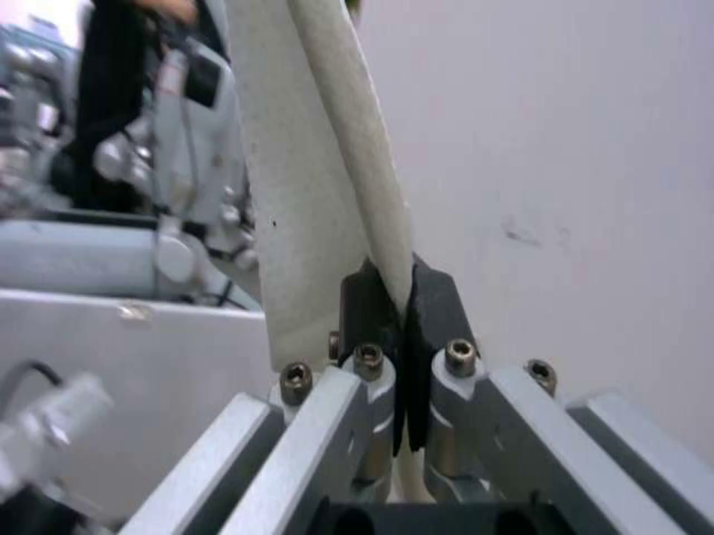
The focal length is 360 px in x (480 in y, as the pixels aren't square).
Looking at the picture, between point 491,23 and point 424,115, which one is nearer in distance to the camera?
point 491,23

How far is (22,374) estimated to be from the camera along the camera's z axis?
56.4 centimetres

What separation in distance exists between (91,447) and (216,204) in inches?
24.58

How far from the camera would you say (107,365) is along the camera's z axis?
61.5 centimetres

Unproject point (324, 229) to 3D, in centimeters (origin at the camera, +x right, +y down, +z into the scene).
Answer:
(-1.3, -1.1, 13.7)

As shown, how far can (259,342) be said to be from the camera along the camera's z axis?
729 mm

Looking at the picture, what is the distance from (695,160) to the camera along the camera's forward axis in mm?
649

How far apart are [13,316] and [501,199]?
41.29 inches

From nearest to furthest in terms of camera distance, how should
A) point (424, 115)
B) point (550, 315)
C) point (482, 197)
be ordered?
1. point (550, 315)
2. point (482, 197)
3. point (424, 115)

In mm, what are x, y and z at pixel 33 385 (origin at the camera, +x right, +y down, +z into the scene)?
(-520, 142, 572)

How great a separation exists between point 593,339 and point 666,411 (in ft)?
0.49

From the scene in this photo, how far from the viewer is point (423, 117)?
1.33 m

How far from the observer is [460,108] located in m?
1.18

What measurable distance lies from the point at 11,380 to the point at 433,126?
1.19 m

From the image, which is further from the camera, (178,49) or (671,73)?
(178,49)

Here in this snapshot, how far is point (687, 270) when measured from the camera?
0.64 metres

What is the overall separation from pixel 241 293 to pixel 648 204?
94.6 centimetres

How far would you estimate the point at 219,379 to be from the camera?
2.319 feet

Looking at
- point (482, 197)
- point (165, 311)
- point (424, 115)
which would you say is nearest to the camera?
point (165, 311)

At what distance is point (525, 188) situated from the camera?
37.02 inches

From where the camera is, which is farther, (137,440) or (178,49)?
(178,49)

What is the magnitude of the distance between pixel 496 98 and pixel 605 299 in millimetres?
530

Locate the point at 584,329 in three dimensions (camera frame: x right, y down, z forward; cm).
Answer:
(48.9, 10.1, 77.8)
